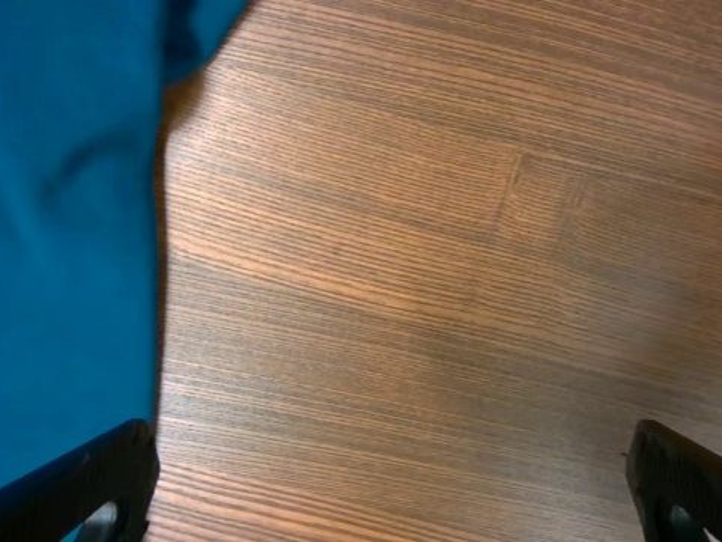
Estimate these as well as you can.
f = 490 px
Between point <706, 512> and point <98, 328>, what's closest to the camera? Point <706, 512>.
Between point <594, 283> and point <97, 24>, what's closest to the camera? Point <97, 24>.
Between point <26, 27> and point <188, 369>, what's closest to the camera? Point <26, 27>.
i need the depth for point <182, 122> Around 244 millimeters.
